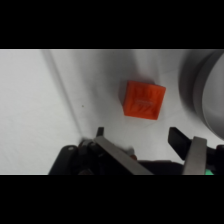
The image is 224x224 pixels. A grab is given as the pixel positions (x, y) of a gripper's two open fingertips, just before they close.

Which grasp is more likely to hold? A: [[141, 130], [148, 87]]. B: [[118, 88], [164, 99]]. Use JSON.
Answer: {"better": "B", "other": "finger_hits_object"}

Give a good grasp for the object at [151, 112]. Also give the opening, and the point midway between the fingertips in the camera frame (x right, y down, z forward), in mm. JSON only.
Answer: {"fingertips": [[140, 74], [142, 120]], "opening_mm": 84, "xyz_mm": [52, -27, 220]}

